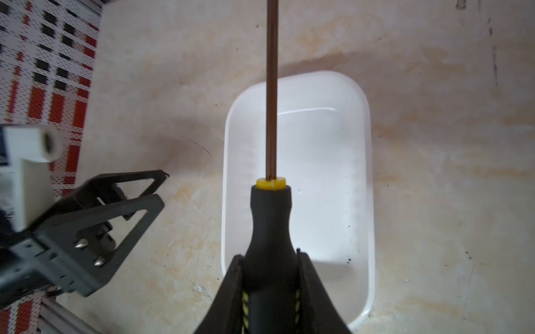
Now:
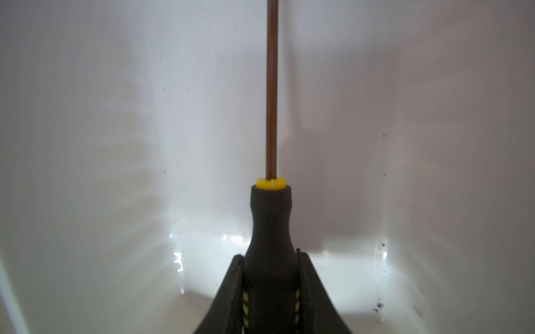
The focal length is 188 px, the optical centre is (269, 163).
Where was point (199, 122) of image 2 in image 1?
[280, 170]
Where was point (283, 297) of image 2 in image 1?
on the gripper
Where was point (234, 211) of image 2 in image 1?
hidden
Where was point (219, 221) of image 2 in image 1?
hidden
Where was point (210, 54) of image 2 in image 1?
[287, 147]
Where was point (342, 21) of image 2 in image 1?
[334, 141]
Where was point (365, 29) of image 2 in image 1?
[341, 144]
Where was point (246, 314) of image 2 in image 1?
on the gripper
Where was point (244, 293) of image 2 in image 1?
on the gripper
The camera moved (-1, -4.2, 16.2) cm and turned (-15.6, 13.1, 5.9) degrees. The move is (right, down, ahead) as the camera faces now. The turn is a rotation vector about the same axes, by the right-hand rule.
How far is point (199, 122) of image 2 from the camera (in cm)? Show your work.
Match in image 1: (280, 170)
Lens distortion: small
Without the rotation = (280, 170) rotated by (15.6, -13.1, -5.9) degrees = (234, 119)
Parallax in x = 234 - 199 = 35 px
Pixels from centre = 234 - 269 = -35 px
Depth = (focal length * move right - pixels from centre * move ahead) / parallax = (188 * (-1) - (-35) * 16.2) / 35 = (-188 - (-567)) / 35 = 379 / 35 = 10.8 cm
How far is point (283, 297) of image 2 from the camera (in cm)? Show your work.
Match in image 1: it moves with the camera, so can't triangulate
Depth by eye ≈ 7.2 cm
